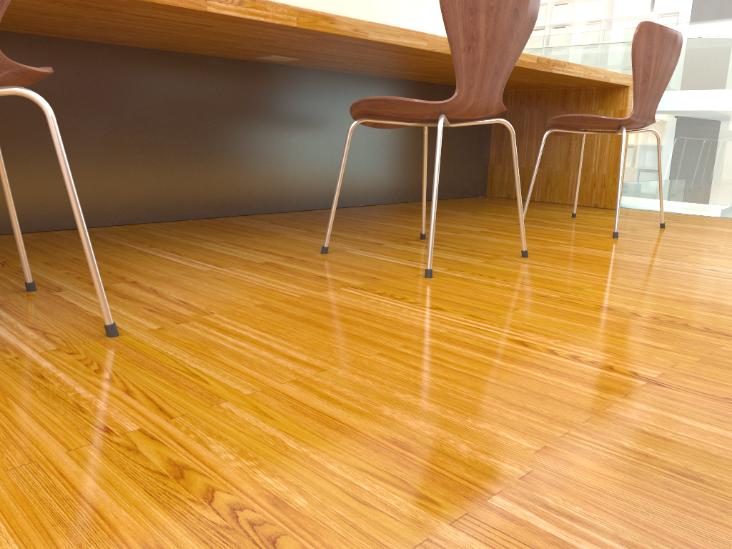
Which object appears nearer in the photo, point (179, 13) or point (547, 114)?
point (179, 13)

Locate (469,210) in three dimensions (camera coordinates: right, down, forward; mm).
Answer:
(452, -280, 2775)

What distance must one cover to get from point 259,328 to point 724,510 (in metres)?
0.69

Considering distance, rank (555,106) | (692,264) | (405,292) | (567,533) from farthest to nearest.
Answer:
(555,106), (692,264), (405,292), (567,533)

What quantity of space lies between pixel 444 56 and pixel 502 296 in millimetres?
1023

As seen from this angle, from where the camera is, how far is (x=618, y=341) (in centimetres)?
102

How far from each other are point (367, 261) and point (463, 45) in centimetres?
55

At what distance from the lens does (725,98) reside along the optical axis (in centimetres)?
272

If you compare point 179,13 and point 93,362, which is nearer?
point 93,362

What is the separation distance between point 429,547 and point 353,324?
23.1 inches

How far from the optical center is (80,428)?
671mm

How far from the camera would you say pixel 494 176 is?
342 cm

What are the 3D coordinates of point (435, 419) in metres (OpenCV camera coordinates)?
(0.08, 0.16, 0.72)

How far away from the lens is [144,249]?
1671 millimetres

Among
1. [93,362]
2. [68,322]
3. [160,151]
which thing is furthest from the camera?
[160,151]

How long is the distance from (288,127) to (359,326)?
157 centimetres

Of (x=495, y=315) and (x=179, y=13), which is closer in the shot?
(x=495, y=315)

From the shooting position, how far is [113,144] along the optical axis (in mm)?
1989

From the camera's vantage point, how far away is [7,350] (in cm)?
89

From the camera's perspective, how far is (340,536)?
1.65 ft

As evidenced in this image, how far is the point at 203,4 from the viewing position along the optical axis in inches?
53.1

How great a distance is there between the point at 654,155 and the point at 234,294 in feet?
7.88

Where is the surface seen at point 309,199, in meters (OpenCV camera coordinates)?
(-0.23, -0.31, 2.59)
